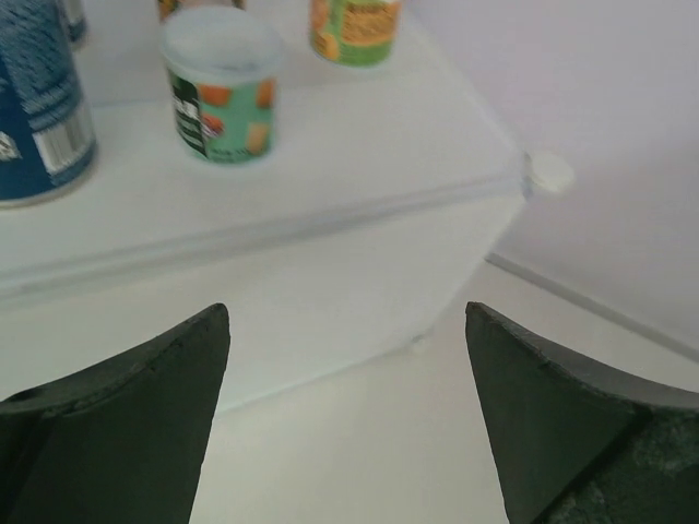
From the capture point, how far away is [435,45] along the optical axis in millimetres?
402

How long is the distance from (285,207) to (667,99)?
1.410ft

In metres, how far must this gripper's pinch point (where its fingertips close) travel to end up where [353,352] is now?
0.343

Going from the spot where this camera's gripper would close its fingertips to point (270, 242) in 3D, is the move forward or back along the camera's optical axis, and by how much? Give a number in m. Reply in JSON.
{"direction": "forward", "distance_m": 0.096}

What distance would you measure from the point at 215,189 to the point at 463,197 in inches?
6.44

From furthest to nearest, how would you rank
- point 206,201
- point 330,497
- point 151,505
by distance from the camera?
point 330,497
point 206,201
point 151,505

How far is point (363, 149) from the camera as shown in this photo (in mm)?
298

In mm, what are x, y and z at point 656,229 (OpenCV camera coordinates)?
(392, -42, 542)

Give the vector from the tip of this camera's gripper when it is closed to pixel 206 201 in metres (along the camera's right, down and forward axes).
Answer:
(-0.083, -0.054, 0.098)

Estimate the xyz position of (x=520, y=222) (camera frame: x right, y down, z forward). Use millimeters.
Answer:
(245, -59, 620)

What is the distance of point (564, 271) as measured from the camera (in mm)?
652

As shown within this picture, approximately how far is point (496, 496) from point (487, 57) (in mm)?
498

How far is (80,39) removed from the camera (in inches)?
12.21

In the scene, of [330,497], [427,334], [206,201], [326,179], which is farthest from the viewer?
[427,334]

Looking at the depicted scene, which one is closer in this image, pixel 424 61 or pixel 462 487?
pixel 424 61

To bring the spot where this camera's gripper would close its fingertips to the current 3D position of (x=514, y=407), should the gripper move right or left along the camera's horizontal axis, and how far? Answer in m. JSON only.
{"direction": "right", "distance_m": 0.043}

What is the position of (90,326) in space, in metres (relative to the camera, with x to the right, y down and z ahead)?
(-0.144, 0.035, 0.231)

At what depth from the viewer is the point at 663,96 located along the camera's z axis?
1.423ft

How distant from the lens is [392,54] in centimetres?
38.0

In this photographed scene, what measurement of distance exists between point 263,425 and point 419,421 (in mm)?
184

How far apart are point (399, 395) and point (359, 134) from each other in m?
0.340

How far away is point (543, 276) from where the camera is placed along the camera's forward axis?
67.5 cm

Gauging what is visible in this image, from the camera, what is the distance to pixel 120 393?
7.9 cm

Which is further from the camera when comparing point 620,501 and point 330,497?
point 330,497

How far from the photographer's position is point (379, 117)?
323 mm

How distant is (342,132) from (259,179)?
0.077 meters
